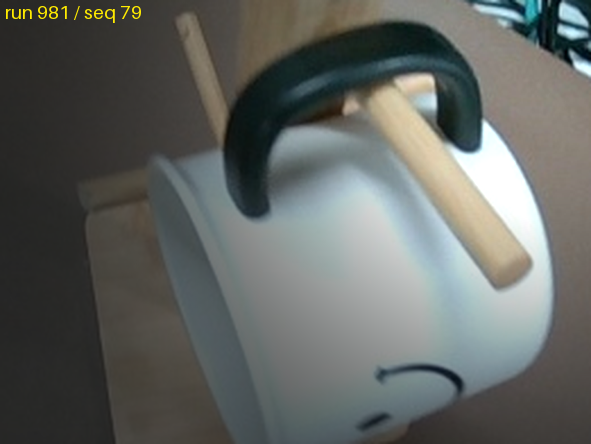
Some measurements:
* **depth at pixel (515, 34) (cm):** 58.9
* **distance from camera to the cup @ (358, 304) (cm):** 20.5
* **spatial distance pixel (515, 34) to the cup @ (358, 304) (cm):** 43.0
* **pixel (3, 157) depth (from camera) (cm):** 52.5
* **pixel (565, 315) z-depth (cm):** 52.2
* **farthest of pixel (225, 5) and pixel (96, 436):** pixel (225, 5)
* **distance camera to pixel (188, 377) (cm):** 47.8
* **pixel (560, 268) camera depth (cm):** 53.3
